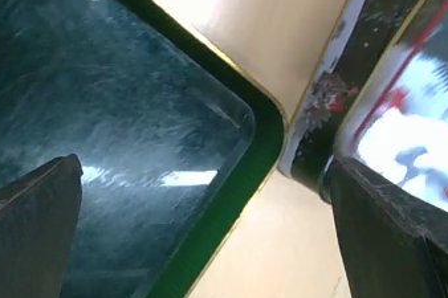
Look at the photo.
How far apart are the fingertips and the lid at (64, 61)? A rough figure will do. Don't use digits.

five inches

